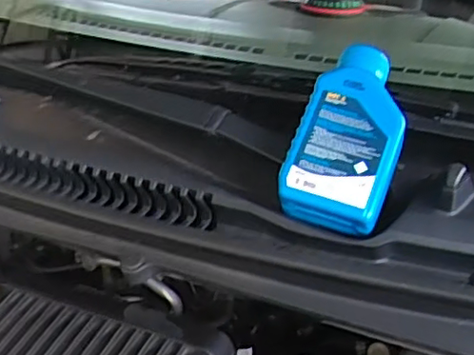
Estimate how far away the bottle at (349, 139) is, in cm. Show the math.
Opposite edges: (378, 48), (319, 226)
Actual size ≈ 14.1 cm
Size in the image = √((378 − 319)² + (226 − 48)²) = 188 px
Focal length ≈ 620 px
Distance from the camera = focal length × actual size / size in the image = 620 × 14.1 / 188 = 46.5 cm
